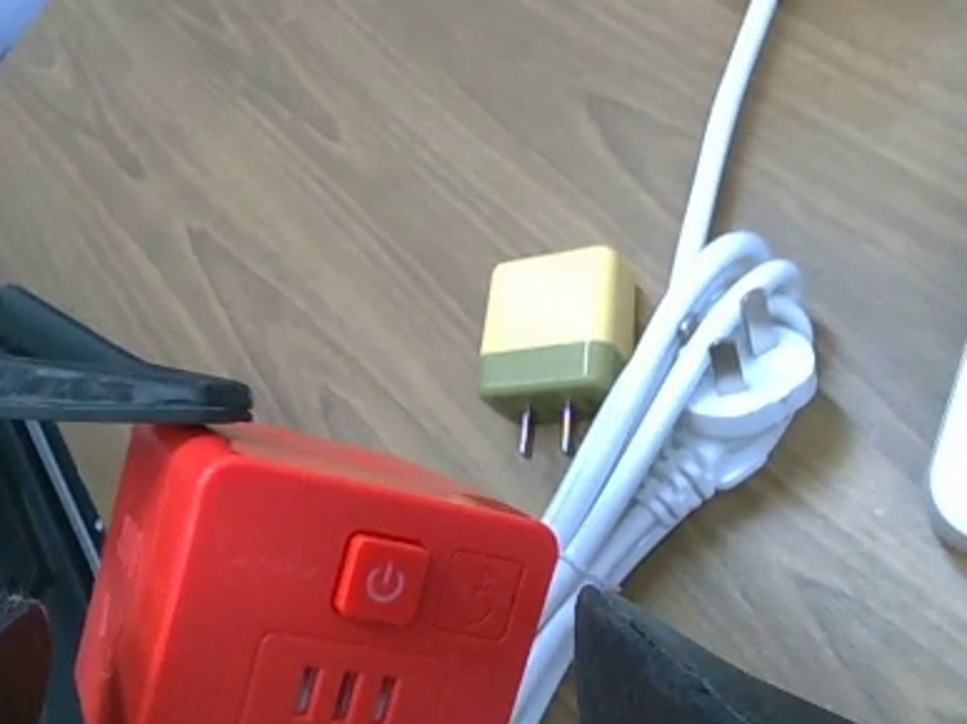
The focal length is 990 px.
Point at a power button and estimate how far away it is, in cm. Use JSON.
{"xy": [386, 577], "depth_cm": 14.2}
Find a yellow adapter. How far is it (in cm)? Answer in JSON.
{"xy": [555, 323], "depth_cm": 29.5}
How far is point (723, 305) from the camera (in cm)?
24.2
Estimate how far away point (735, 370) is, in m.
0.24
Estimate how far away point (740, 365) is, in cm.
24.3
